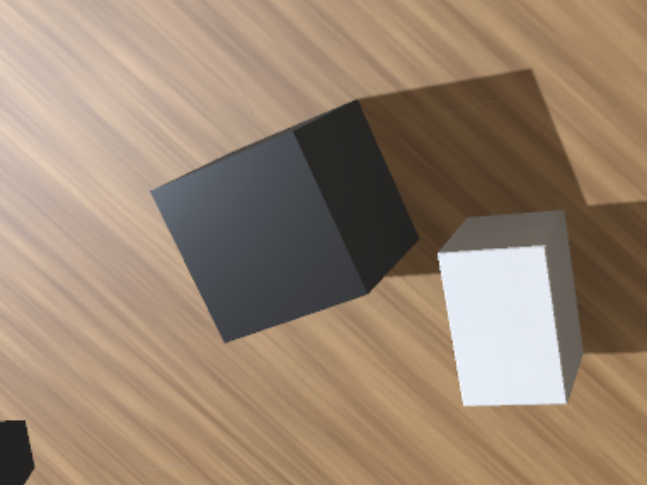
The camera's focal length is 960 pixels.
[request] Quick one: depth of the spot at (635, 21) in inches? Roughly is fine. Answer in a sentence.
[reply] The spot at (635, 21) lies at roughly 9 inches from the camera.
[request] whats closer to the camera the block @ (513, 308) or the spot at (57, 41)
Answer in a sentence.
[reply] Of the spot at (57, 41) and the block @ (513, 308), the one nearer the lens is the block @ (513, 308).
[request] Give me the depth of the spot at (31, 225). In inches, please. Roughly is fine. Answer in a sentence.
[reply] From the lens, the spot at (31, 225) is about 13 inches away.
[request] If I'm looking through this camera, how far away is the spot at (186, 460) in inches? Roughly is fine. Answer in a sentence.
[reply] The spot at (186, 460) appears at a camera distance of 13 inches.
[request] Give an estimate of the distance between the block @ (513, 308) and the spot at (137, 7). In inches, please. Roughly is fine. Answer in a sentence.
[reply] In the real scene, the block @ (513, 308) and the spot at (137, 7) are separated by 6 inches, point to point.
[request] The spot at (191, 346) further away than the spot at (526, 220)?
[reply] yep
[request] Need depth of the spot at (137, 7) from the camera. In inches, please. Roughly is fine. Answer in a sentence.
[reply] From where the picture was taken, the spot at (137, 7) is about 11 inches away.
